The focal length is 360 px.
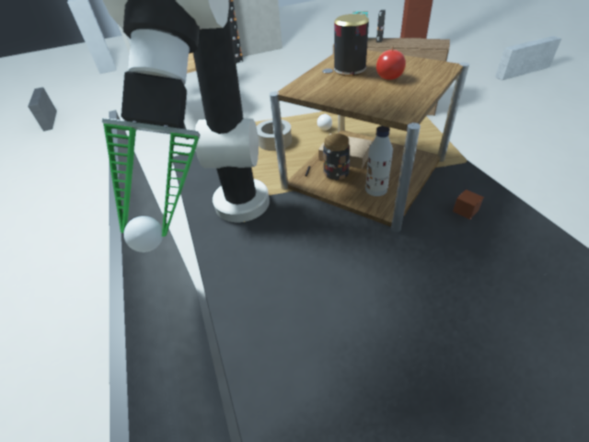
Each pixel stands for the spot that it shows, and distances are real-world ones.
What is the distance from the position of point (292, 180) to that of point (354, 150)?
188 mm

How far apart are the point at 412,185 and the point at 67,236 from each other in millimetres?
1767

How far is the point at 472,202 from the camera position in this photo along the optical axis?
2.618 ft

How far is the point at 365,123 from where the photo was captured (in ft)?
3.813

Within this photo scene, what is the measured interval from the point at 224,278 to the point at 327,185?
36.1 centimetres

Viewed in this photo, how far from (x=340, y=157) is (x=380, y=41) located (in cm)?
180.2

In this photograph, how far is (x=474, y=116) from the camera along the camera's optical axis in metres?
2.415

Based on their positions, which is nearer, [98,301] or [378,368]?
[378,368]

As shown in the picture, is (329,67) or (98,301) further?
(98,301)

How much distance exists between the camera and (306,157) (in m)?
1.049

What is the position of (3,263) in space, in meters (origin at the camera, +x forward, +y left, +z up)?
(1.739, 1.426, -0.210)

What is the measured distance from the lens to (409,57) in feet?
2.832

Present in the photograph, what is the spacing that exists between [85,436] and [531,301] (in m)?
1.340

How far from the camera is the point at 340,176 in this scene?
92.1 centimetres

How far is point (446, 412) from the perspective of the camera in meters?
0.535

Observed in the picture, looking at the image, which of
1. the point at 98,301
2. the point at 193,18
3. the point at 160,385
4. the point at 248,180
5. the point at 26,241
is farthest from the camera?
the point at 26,241

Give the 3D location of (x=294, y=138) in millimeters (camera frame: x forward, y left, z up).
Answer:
(1129, -1, 262)

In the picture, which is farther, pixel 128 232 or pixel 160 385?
pixel 160 385

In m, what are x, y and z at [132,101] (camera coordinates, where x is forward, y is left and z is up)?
(0.394, 0.180, 0.132)

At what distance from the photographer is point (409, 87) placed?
74.7 centimetres

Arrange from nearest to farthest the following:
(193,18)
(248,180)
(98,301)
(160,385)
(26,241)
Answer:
(193,18) < (160,385) < (248,180) < (98,301) < (26,241)

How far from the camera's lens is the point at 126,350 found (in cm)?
45.8

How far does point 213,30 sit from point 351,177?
479mm
